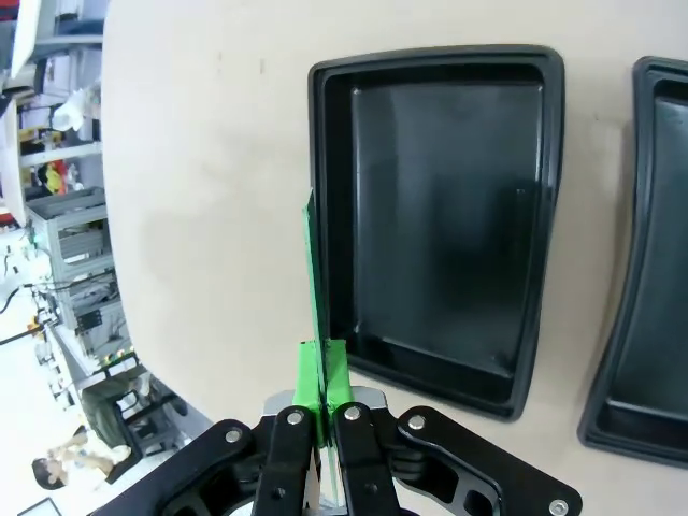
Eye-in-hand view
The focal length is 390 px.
- range to the spot at [593, 349] (centimetres): 18
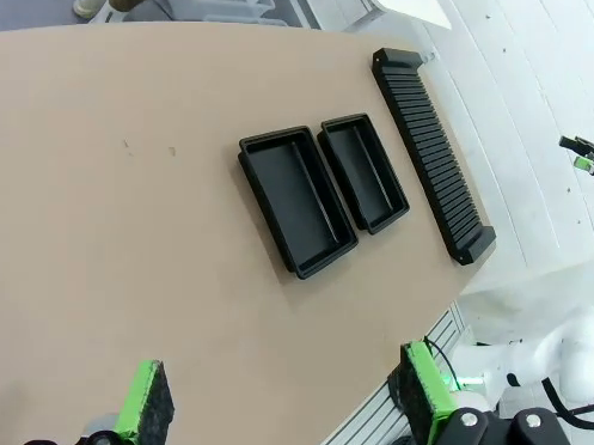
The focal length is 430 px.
- range to the trays located at [326, 188] (centimetres): 62
